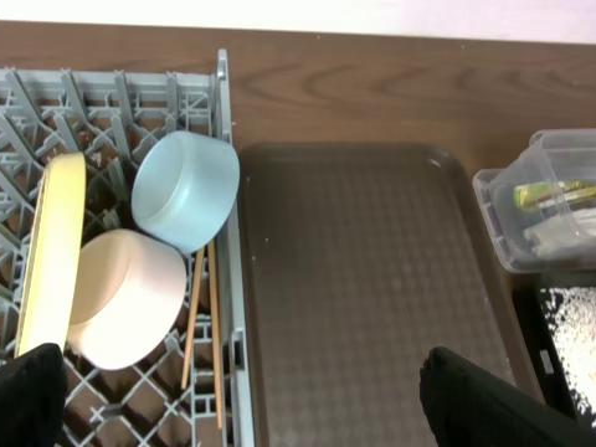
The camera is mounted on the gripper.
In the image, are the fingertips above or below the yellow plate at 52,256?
Below
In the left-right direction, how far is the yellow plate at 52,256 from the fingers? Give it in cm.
Left: 11.1 centimeters
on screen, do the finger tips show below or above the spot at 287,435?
Above
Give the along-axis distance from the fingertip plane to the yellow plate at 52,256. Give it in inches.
Around 5.1 inches
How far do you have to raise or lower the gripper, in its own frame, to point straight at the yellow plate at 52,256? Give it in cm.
Down: 4.7 centimeters
